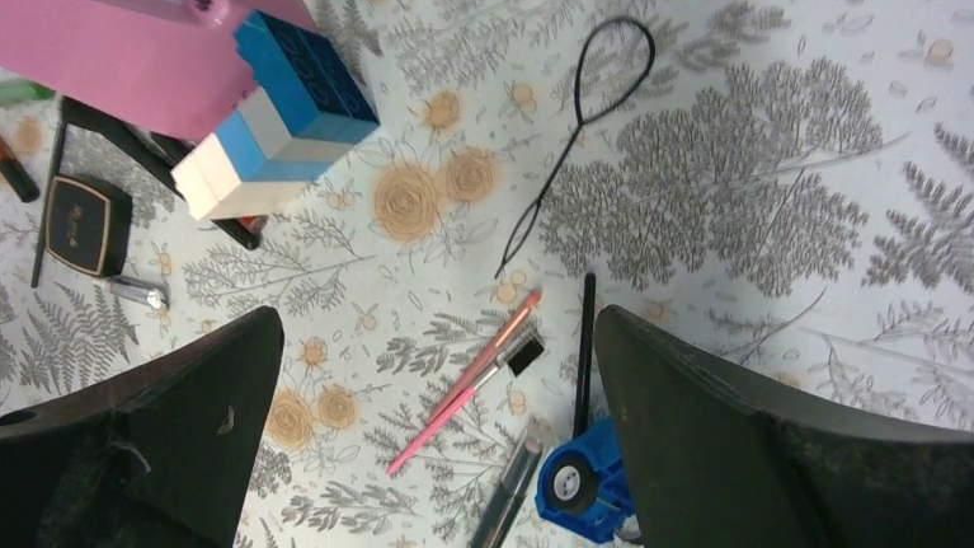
<question>Which way, left or right, would I slide the gripper in a photo edit to move it away from the green tube? Answer in JSON.</question>
<answer>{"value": "right"}</answer>
<question>Suppose a check flags an error unless the green tube sits right of the gripper from the camera's view. Would the check pass? Answer in JSON.</question>
<answer>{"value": "no"}</answer>
<question>Holding the black compact still, which way must the gripper be shifted, right or left as the camera sees it, to end up at the black compact? Answer in JSON.</question>
<answer>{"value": "left"}</answer>
